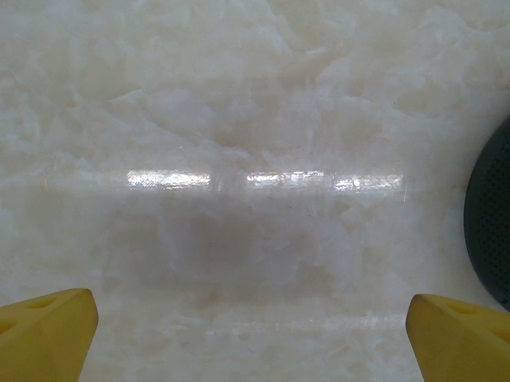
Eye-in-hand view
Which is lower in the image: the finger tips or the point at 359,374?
The point at 359,374
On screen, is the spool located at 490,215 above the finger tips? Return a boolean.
True
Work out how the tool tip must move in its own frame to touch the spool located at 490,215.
165 millimetres right, 36 millimetres down, 118 millimetres forward
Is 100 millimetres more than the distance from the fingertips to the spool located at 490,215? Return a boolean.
False
